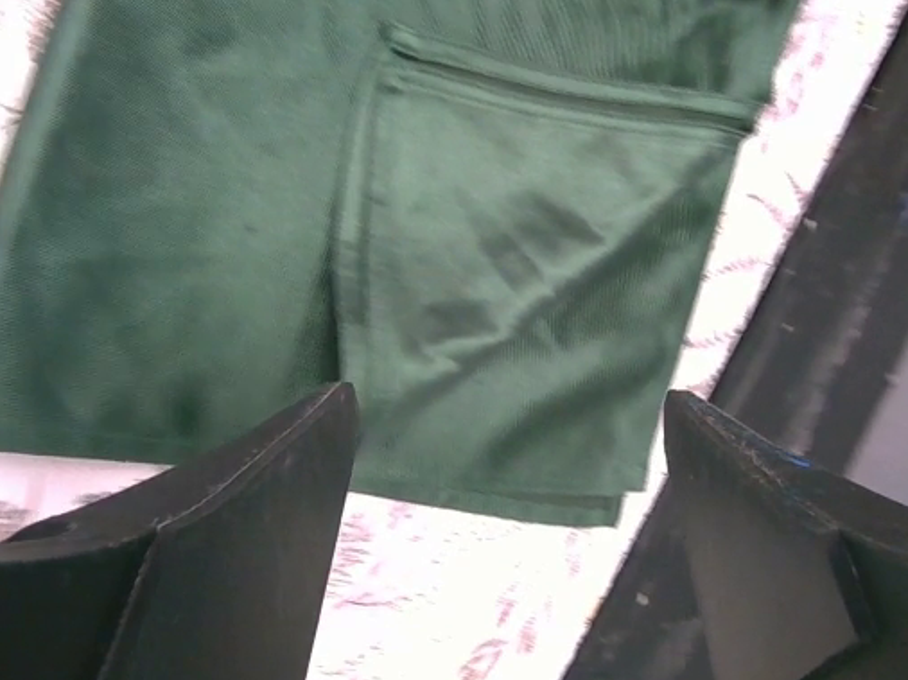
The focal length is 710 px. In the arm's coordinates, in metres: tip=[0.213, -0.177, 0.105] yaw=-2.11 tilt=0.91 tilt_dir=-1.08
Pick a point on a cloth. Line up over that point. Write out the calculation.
Cloth: at (393, 140)
Going straight down, the gripper lands at: (358, 344)
Offset right in the image ≈ 0.013 m
Offset up in the image ≈ 0.062 m
Image right, in the arm's axes = (cos(yaw), sin(yaw)) = (cos(-2.11), sin(-2.11)) = (-0.513, -0.858)
Image up, in the arm's axes = (-sin(yaw), cos(yaw)) = (0.858, -0.513)
Move = offset right × image right + offset up × image up = 0.013 × (-0.513, -0.858) + 0.062 × (0.858, -0.513) = (0.047, -0.043) m
Goal = tip + move = (0.213, -0.177) + (0.047, -0.043) = (0.260, -0.220) m
Distance to move = √(0.047² + (-0.043)²) = 0.064 m
Lined up before moving (within 0.02 m)? 0.064 ≥ 0.02, so no
